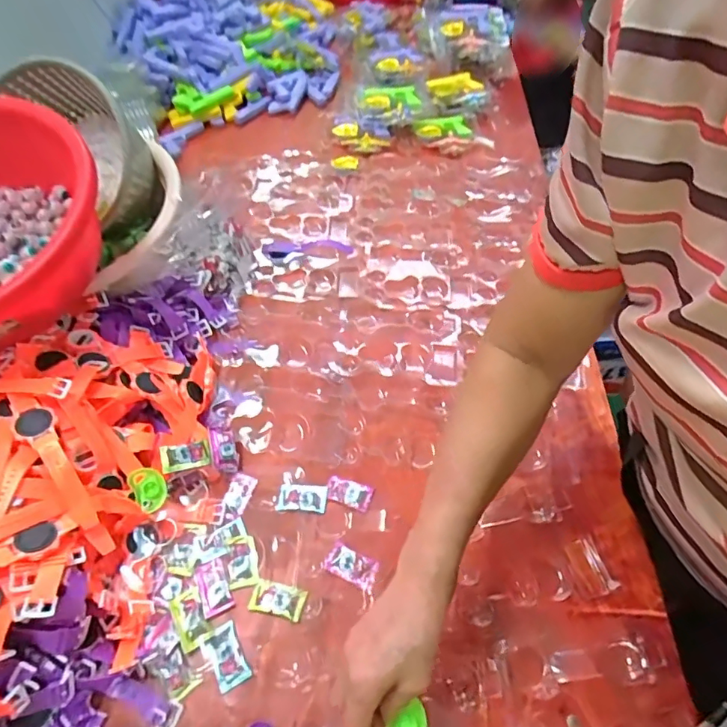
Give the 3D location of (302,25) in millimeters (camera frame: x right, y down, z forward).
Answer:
(-160, -886, 1277)

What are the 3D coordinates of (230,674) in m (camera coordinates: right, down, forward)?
(-0.124, 0.289, 0.454)

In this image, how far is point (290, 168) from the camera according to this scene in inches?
36.94

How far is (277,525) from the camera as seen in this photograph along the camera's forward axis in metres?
0.54

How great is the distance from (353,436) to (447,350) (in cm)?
18.1

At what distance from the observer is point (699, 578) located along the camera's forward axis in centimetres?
38.3

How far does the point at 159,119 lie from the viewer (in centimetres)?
101.7

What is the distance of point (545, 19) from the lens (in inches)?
50.69

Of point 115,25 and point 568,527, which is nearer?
point 568,527

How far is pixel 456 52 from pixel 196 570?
1188 millimetres

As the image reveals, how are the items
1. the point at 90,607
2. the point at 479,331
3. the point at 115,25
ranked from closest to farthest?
the point at 90,607
the point at 479,331
the point at 115,25

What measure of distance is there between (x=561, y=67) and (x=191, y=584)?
1.53 meters

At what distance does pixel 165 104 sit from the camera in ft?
3.43

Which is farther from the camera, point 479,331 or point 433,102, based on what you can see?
point 433,102

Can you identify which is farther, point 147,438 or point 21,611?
point 147,438

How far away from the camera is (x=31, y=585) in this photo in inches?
16.31

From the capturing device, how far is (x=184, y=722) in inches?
16.87

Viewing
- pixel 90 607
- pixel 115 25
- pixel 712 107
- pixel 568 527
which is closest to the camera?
pixel 712 107

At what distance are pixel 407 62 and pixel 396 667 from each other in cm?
115.6

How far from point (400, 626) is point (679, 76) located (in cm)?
36.1

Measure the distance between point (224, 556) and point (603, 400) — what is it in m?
0.49

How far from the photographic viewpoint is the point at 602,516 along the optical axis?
53.1cm

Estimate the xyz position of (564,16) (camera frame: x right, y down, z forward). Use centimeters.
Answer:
(54.1, -93.4, 130.8)
